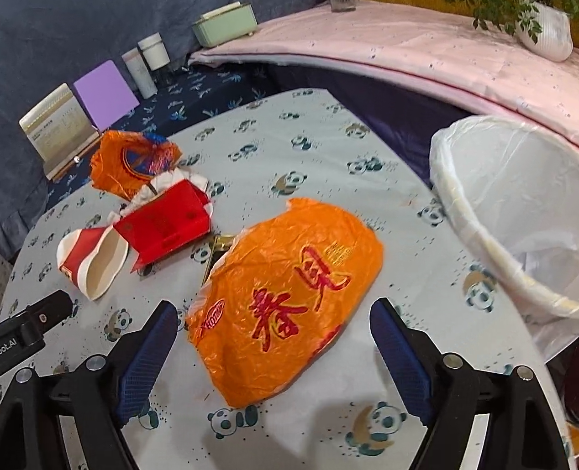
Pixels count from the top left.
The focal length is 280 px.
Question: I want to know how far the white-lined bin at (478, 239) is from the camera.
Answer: 0.176 meters, roughly.

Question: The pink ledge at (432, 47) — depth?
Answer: Maybe 0.393 meters.

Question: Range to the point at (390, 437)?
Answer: Around 0.126 meters.

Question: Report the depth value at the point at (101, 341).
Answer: That's 0.212 meters.

